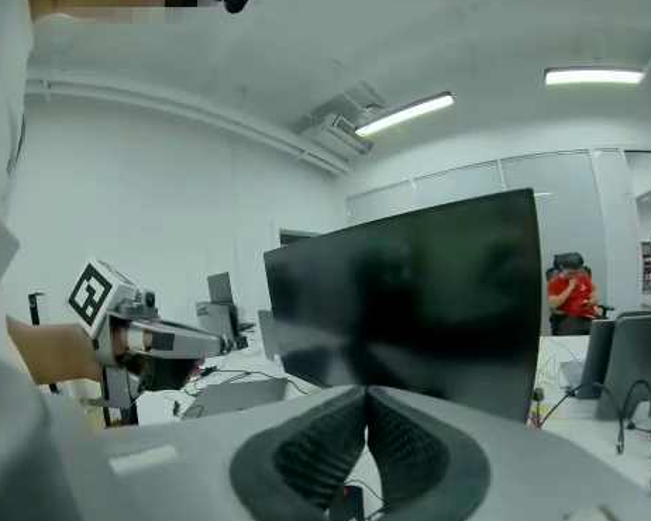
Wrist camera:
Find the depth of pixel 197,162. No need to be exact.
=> 86 in.
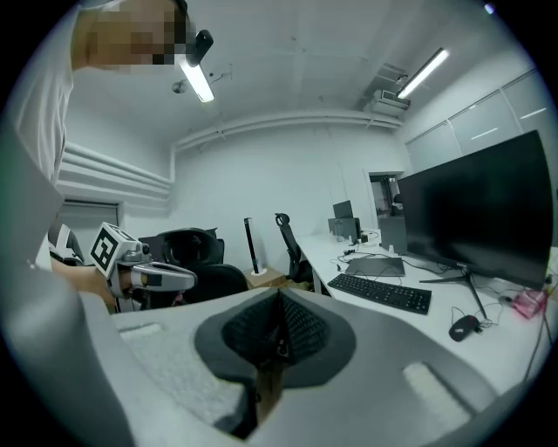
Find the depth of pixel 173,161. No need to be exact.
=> 74 in.
